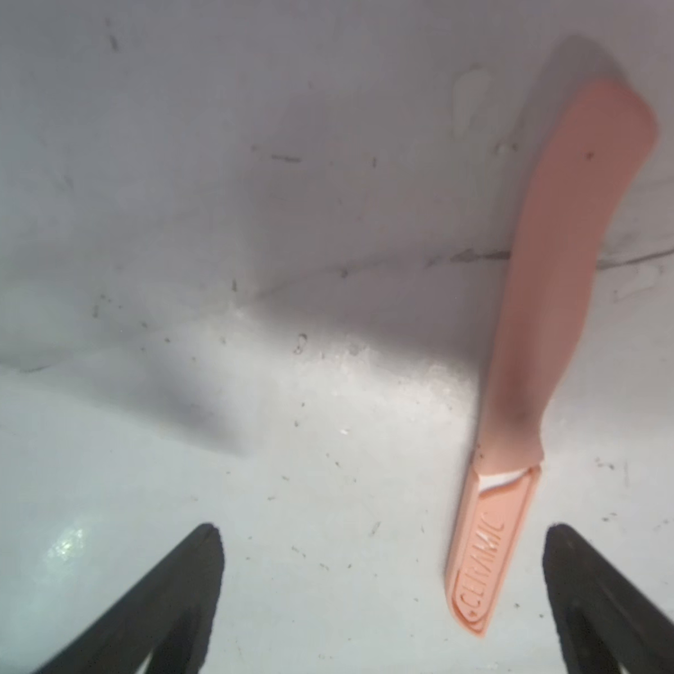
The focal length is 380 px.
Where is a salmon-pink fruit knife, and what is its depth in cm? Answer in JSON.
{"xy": [601, 141], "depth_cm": 7.4}
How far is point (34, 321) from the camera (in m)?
0.091
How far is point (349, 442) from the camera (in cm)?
11.0
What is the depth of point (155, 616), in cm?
6.9
